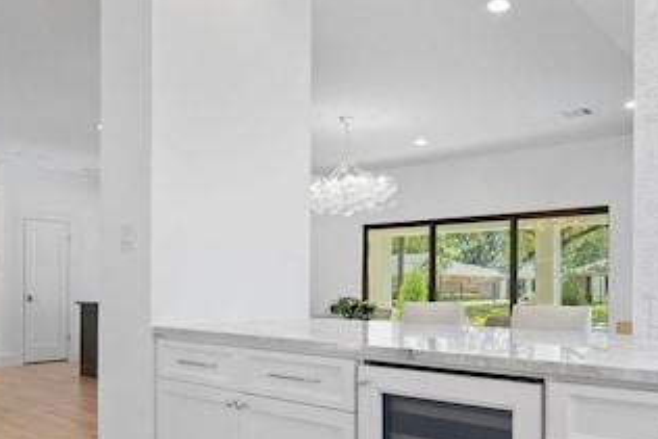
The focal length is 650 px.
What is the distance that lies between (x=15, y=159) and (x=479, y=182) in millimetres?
5830

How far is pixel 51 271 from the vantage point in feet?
30.5

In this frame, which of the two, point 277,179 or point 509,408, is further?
point 277,179

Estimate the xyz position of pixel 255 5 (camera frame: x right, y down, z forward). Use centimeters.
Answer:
(-34, -103, 338)

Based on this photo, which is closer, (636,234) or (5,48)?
(636,234)

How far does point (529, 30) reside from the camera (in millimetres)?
4225

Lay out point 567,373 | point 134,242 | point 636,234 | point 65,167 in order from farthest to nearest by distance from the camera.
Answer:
point 65,167 > point 134,242 > point 636,234 > point 567,373

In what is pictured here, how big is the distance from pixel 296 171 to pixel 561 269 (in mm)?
4909

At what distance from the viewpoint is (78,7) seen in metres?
4.19

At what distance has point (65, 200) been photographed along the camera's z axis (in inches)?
377

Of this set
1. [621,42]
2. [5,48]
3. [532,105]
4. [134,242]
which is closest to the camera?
[134,242]

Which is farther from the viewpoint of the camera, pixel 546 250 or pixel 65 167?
pixel 65 167

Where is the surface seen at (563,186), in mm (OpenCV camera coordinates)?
(2714, -376, 7322)

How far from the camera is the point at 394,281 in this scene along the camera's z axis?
9058 mm

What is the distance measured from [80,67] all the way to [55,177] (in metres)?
4.66

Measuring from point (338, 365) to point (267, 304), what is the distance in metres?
1.27

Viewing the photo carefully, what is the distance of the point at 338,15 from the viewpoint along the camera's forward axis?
4.15 metres

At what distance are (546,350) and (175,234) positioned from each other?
1782mm

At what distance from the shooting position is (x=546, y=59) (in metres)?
4.73

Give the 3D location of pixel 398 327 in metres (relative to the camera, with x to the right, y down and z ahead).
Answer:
(0.31, 0.47, 2.77)

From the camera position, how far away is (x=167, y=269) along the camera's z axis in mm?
2886

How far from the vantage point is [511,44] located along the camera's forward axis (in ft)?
14.7

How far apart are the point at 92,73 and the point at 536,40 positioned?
3345 millimetres
